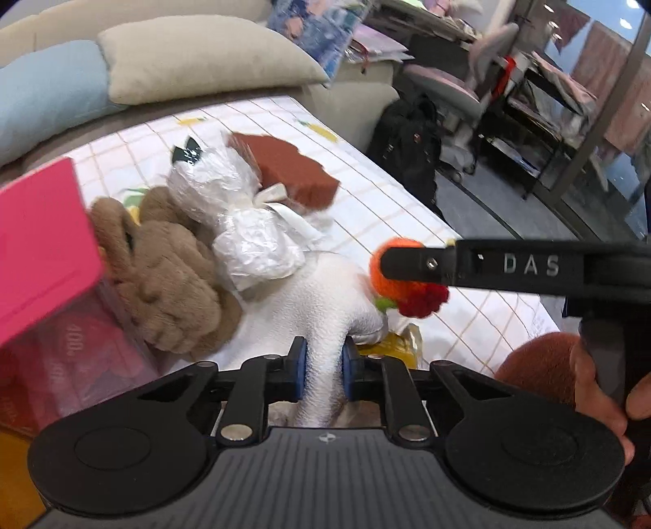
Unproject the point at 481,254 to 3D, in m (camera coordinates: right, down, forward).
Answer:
(0.055, -0.006, 0.098)

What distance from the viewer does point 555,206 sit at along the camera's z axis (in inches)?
59.96

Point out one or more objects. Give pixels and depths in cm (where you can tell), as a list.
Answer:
- white plush (322, 293)
- pink box (41, 240)
- brown plush (171, 285): 14.4 cm

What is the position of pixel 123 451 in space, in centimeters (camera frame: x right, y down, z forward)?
(-4.3, 3.8, 4.5)

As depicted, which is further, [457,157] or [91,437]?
[457,157]

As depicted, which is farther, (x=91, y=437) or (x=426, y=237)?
(x=426, y=237)

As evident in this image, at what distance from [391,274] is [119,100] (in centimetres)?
47.0

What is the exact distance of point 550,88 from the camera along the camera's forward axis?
3.495ft

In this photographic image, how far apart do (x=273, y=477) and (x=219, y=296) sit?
0.478 feet

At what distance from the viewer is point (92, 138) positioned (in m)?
0.343

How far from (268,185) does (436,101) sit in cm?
135.9

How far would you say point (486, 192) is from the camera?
1377 mm

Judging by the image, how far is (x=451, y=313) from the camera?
0.281m

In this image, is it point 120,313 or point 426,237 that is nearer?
point 120,313

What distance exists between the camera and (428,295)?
168 millimetres

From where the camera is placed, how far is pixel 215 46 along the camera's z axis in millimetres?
400

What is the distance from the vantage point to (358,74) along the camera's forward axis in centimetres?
72.1

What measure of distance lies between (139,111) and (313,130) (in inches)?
12.03
